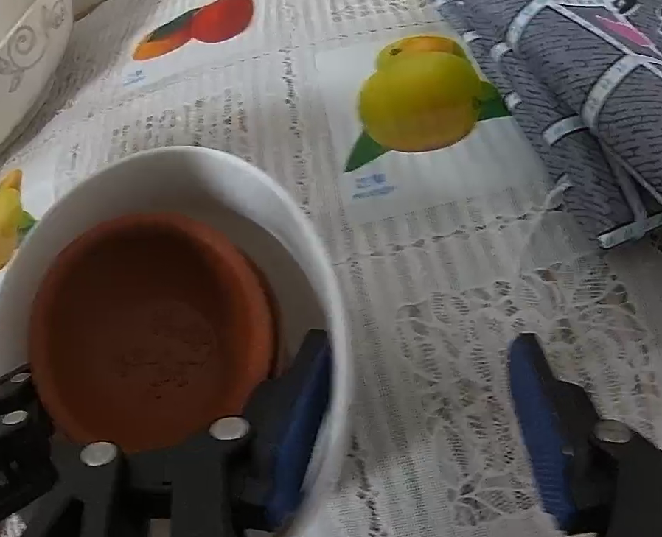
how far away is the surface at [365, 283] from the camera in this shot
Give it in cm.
Approximately 15.6 centimeters.

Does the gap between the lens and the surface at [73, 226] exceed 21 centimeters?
No.

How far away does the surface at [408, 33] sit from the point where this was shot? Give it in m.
Approximately 0.200 meters.

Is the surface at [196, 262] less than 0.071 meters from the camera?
No.

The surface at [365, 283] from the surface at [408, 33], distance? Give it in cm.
Approximately 13.0 centimeters.

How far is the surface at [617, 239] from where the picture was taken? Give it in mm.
Approximately 122 millimeters.

